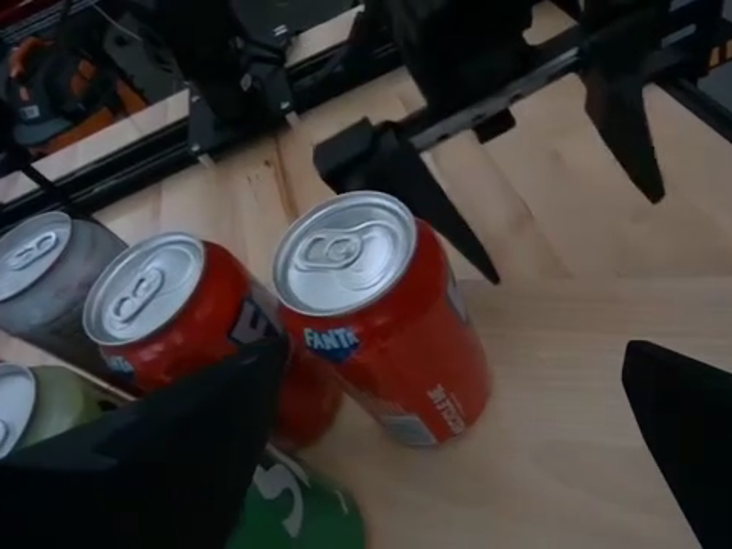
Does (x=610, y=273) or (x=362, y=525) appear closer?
(x=362, y=525)

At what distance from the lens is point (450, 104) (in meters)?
0.241

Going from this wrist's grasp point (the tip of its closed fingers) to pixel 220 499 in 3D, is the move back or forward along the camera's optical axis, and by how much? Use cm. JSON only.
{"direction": "back", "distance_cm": 2.6}

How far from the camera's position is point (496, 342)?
0.869 ft

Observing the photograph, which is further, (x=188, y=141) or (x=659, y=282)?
(x=188, y=141)

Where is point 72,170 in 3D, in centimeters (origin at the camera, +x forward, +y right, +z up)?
(67.1, -37.5, 13.4)

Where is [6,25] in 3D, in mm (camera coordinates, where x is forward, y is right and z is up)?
(3043, -2050, 1434)

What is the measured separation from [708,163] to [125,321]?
1.211 feet

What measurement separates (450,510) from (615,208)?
0.236m

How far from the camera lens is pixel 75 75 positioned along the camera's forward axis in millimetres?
1940

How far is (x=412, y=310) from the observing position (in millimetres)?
168

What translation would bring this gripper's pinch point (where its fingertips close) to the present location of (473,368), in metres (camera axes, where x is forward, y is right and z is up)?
(0.107, 0.027, -0.022)

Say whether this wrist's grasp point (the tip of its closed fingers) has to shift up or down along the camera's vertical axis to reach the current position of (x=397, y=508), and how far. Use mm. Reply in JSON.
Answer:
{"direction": "down", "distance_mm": 90}

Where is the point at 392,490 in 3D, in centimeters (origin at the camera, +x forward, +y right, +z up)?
(23.7, 1.3, -10.4)

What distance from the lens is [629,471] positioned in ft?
0.661

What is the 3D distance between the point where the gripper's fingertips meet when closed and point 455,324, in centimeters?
8.3

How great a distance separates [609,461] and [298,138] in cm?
43.7

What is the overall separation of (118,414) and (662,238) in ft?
1.079

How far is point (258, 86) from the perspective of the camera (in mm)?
559

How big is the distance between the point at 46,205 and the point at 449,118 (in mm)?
568

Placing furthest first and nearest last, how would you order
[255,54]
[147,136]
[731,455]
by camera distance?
1. [147,136]
2. [255,54]
3. [731,455]

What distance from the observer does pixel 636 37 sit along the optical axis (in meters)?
0.212

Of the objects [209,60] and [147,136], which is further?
[147,136]

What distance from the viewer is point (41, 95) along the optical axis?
1.910 meters

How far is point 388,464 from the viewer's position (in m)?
0.246

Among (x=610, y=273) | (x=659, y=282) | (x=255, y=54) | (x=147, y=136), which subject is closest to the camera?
(x=659, y=282)

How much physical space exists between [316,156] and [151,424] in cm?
19.5
